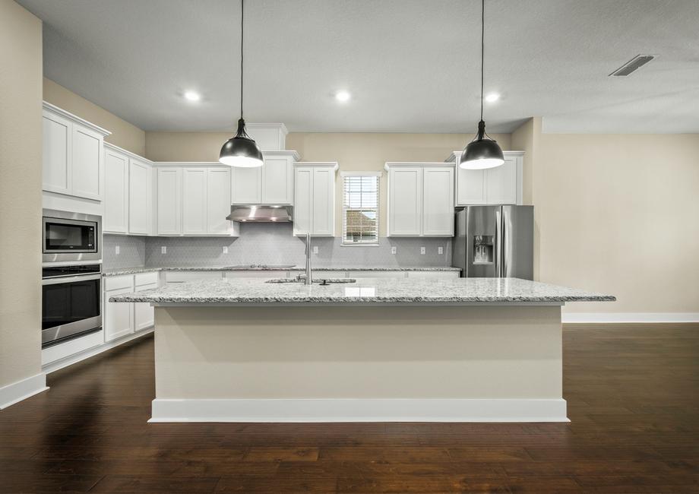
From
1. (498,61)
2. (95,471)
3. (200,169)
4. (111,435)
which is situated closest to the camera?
(95,471)

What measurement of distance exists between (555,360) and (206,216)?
189 inches

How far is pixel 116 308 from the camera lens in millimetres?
4062

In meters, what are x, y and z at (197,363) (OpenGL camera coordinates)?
(-1.05, -0.81, -2.38)

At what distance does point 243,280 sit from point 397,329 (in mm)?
1338

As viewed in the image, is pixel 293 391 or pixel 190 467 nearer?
pixel 190 467

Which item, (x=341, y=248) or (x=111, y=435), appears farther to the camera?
(x=341, y=248)

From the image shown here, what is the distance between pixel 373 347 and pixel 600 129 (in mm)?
5468

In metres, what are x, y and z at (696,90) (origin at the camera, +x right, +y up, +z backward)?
(4.14, 1.86, -4.12)

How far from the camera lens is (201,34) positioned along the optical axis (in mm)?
3064

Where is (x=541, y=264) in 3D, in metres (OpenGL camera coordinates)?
(3.11, -0.29, -5.59)

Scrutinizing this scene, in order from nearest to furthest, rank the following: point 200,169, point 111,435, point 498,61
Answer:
point 111,435, point 498,61, point 200,169

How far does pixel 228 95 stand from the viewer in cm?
425

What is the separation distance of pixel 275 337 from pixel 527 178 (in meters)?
4.50

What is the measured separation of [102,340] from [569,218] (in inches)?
264

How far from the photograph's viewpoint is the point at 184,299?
6.44ft

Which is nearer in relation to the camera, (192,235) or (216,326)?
(216,326)

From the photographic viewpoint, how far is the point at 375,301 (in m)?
2.00

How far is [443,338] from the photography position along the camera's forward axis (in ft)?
7.89

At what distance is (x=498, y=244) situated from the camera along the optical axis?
468 centimetres

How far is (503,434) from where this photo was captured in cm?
222

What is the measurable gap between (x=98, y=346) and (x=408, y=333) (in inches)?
140

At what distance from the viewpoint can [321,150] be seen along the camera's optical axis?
222 inches
